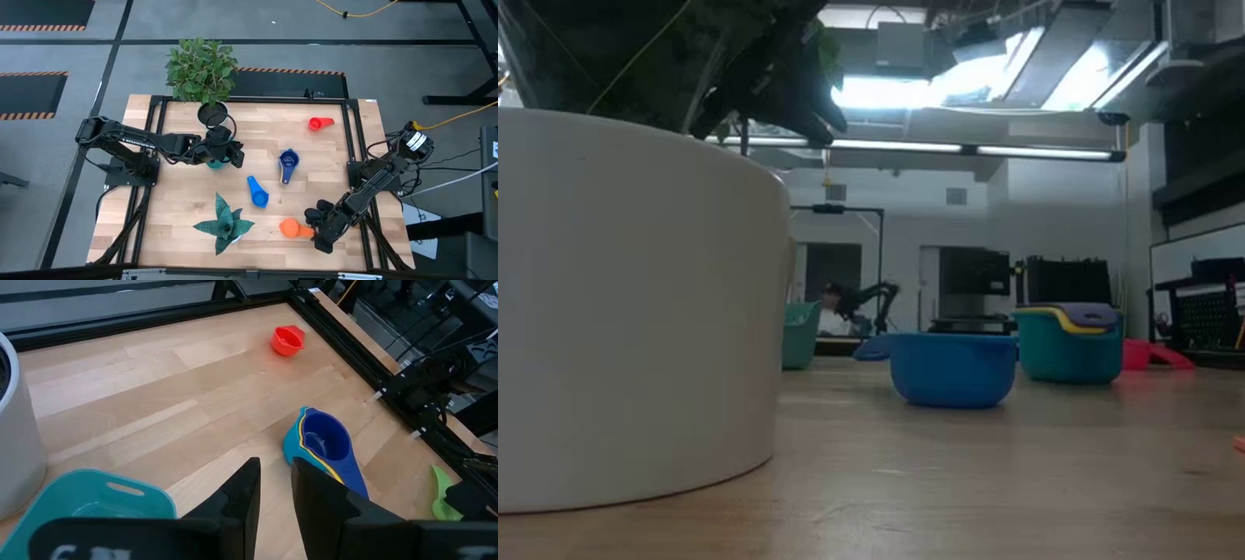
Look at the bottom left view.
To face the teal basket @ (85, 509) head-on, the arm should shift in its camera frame down.
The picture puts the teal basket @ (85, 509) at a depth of 9.4 inches.
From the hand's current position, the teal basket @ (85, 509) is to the left.
